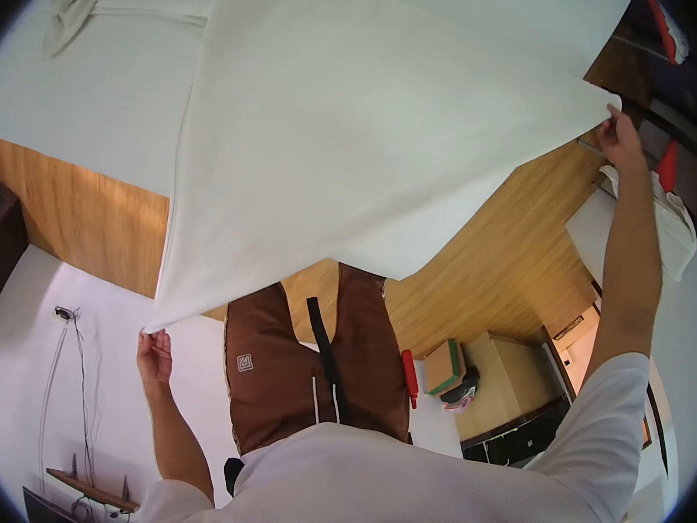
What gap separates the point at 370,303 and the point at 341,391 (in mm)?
257

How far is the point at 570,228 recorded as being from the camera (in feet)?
4.295

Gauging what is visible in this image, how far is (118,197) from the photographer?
2.469 ft

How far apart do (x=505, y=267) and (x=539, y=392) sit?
1315 millimetres

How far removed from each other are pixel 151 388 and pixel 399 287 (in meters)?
1.212

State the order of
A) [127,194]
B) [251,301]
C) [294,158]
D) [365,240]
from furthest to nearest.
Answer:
[127,194] → [251,301] → [365,240] → [294,158]

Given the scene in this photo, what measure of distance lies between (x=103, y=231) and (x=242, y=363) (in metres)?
1.089

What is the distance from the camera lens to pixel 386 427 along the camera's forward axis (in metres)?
0.426

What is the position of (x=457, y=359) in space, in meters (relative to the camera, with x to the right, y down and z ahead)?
(0.785, 0.705, 1.711)

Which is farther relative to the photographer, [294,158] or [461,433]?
[461,433]

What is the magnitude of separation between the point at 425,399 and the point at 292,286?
1.443m

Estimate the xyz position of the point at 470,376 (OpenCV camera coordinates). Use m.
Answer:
(0.940, 0.876, 1.752)

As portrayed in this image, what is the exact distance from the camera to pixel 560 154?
0.843 metres

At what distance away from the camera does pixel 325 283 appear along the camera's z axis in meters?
1.284

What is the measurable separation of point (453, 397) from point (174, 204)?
7.075 feet

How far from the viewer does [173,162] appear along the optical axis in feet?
0.910

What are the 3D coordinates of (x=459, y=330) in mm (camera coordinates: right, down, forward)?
(831, 512, 1820)

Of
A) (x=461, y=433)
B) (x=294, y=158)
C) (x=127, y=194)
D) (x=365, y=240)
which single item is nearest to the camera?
(x=294, y=158)

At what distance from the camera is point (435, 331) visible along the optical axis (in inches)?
70.27

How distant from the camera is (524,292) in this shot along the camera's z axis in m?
1.679

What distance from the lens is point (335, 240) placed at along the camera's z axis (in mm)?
397

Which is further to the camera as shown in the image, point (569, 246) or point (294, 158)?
point (569, 246)

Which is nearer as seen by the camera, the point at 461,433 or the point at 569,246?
the point at 569,246
